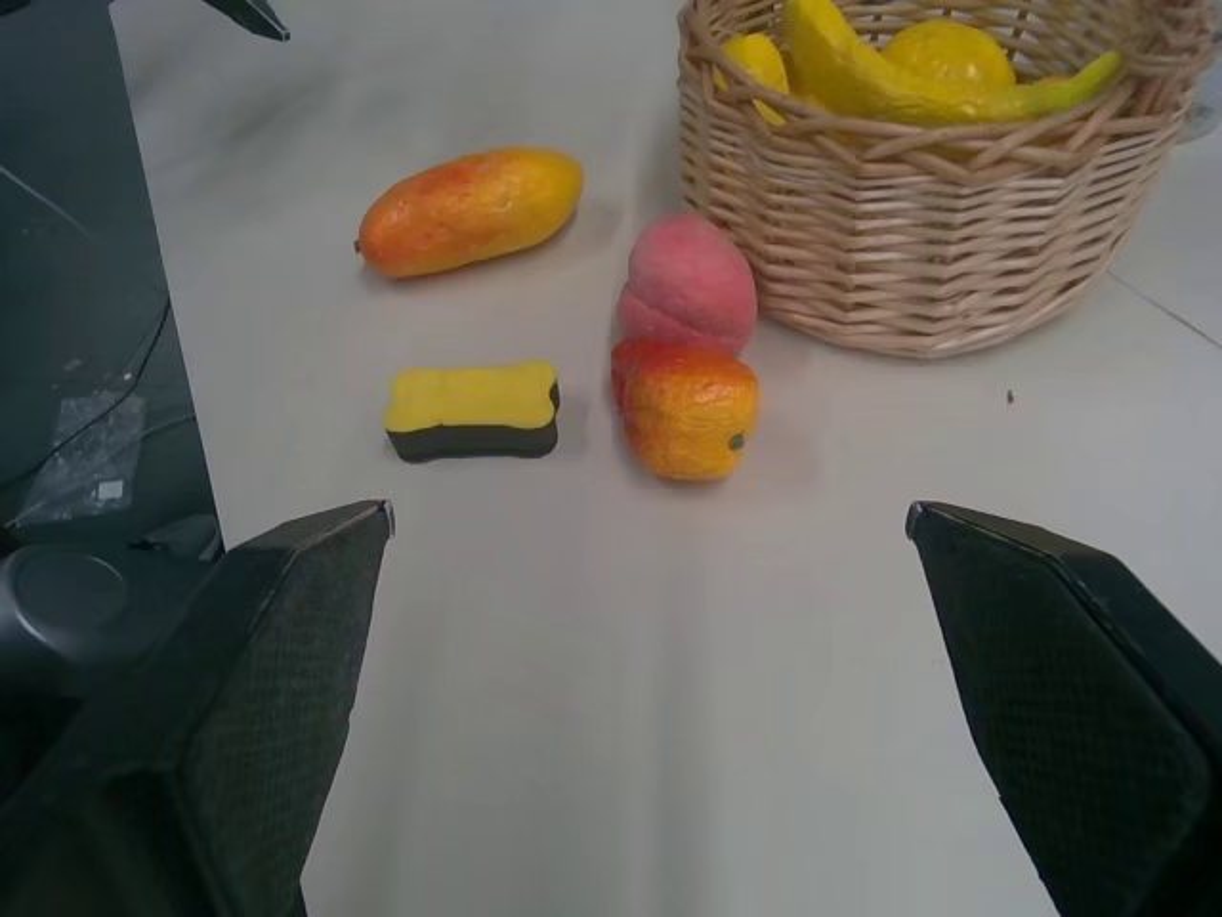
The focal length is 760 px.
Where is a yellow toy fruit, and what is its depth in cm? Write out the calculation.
Pixel: (951, 52)
Edges: (896, 34), (1012, 73)
Span in pixels = √((1012 − 896)² + (73 − 34)²) = 122 px
Actual span ≈ 6.0 cm
Depth = focal length × actual span / span in pixels = 760 × 6.0 / 122 = 37.4 cm
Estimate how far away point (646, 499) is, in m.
0.296
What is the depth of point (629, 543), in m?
0.286
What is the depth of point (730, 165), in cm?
30.3
